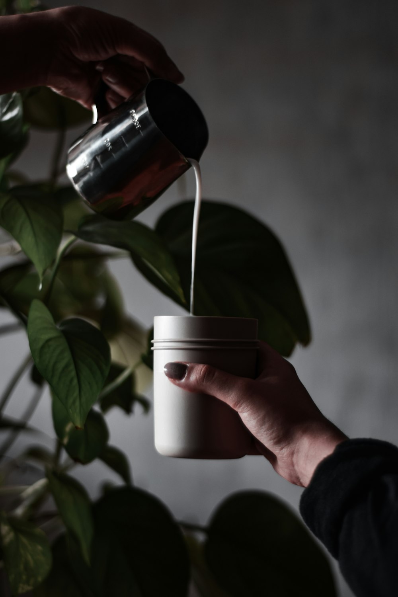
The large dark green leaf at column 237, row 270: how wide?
~9.7 centimetres
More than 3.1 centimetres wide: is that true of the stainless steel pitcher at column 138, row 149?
Yep
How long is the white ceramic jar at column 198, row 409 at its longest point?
~9.5 centimetres
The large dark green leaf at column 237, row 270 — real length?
~16.6 centimetres
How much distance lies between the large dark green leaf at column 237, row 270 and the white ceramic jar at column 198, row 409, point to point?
~18.8 centimetres
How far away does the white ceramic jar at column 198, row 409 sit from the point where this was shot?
~54.3 centimetres
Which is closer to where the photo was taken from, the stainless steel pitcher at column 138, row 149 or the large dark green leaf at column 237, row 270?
The stainless steel pitcher
